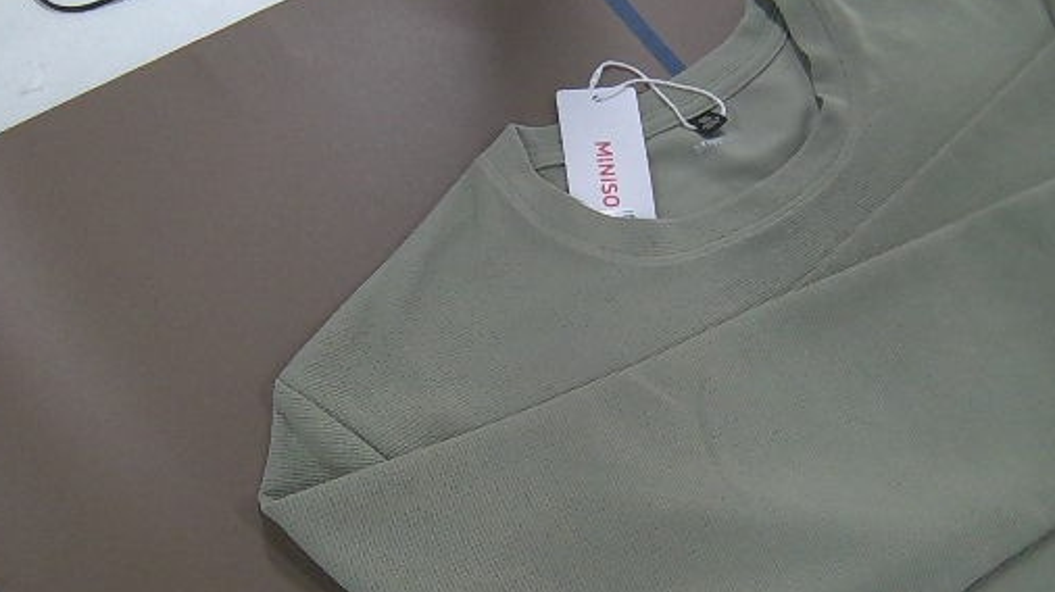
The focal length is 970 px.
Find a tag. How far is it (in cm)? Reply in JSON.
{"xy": [601, 130], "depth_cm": 47.7}
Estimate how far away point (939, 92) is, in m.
0.510
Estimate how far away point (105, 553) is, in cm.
38.1
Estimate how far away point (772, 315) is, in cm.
44.8
